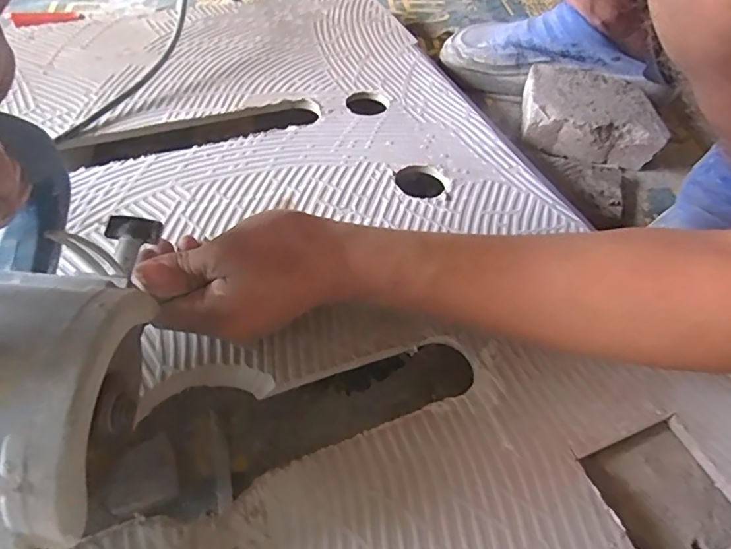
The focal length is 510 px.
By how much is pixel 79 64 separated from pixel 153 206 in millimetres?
255

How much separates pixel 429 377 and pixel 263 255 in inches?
6.93

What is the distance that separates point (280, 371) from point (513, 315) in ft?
0.482

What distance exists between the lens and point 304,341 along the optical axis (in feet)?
1.103

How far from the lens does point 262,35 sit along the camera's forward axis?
611 mm

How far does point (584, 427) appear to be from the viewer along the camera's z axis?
0.305 meters

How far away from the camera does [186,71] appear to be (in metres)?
0.549

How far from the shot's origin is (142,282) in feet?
0.892

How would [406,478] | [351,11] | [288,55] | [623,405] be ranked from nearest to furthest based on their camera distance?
[406,478] → [623,405] → [288,55] → [351,11]

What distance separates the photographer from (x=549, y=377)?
1.078 ft

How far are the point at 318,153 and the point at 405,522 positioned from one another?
12.56 inches

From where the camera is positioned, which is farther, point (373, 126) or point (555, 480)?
point (373, 126)

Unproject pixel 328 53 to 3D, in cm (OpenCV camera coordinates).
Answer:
(-4.2, -25.4, 59.0)

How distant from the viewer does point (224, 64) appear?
1.849 ft

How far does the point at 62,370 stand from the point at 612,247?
10.49 inches

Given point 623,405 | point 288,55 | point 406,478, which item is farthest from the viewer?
point 288,55

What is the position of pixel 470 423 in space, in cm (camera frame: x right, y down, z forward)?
(6.3, 8.9, 30.5)

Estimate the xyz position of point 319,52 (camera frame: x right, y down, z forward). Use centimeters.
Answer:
(-5.3, -25.6, 59.1)

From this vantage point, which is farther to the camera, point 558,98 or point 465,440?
point 558,98

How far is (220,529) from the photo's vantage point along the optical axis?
262 mm

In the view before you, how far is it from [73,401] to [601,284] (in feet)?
0.801

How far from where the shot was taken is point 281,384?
31.8 centimetres
